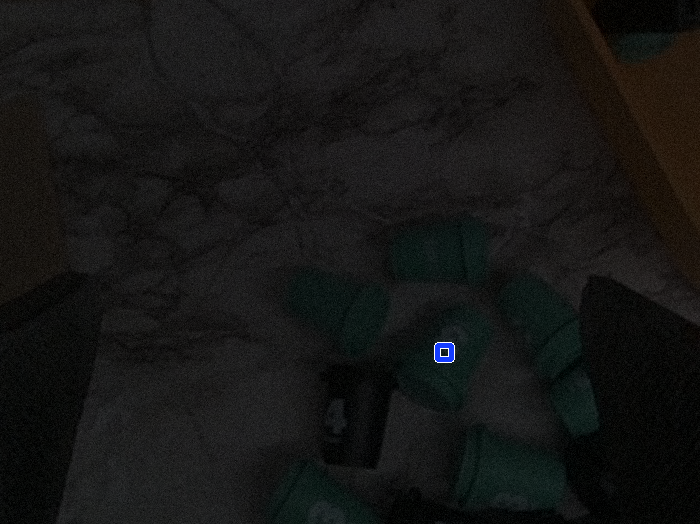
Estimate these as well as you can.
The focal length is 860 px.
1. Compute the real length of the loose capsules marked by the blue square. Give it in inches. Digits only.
1.9
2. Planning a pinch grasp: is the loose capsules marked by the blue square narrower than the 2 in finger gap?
Yep
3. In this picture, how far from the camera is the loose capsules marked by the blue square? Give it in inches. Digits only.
14.7
